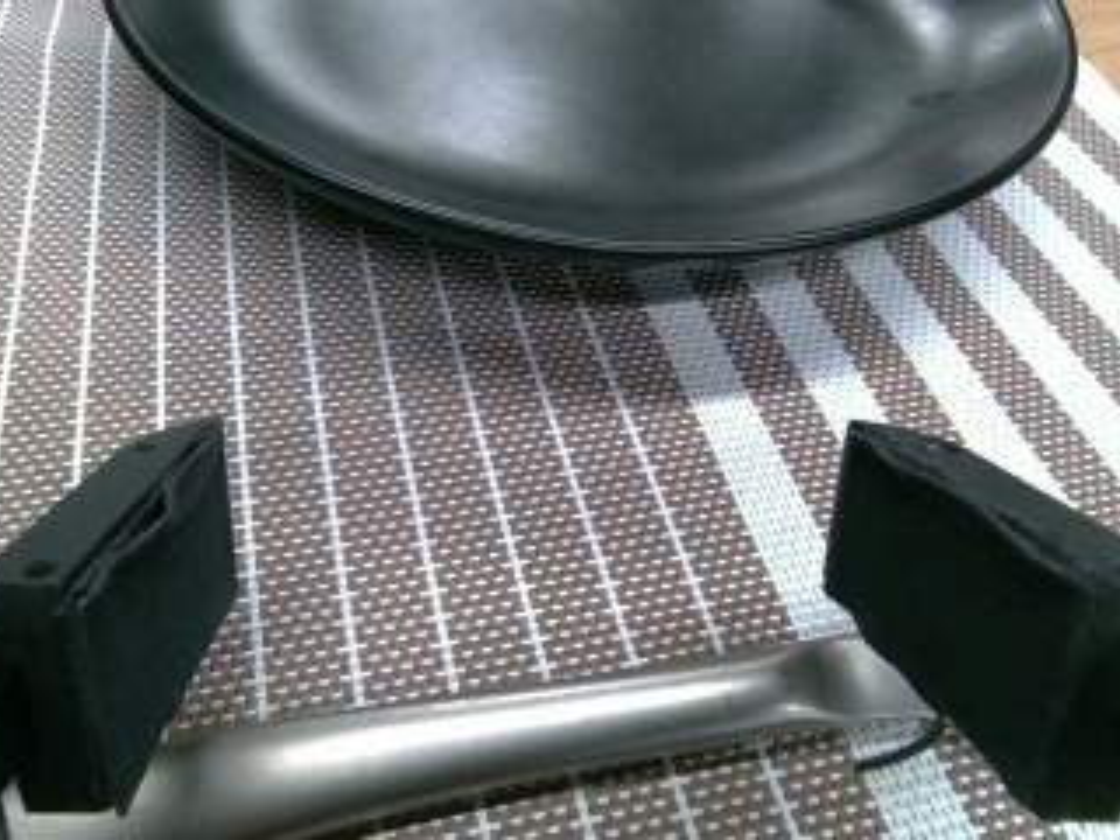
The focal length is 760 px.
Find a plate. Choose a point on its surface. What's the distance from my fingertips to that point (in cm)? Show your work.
Where the fingertips would meet: pixel (533, 463), depth: about 11.2 cm
Plate: pixel (582, 131), depth: about 16.5 cm
Forward = object depth - fingertip depth = 16.5 - 11.2 = 5.3 cm
Right of the fingertips: about 1.6 cm
Down from the fingertips: about -6.9 cm
Total distance = sqrt(forward^2 + right^2 + down^2) = sqrt(5.3^2 + 1.6^2 + (-6.9)^2) = 8.8 cm
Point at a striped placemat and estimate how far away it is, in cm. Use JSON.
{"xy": [533, 435], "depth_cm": 12.7}
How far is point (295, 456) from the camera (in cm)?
12.2
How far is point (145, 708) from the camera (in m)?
0.071
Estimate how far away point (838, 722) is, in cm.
9.9
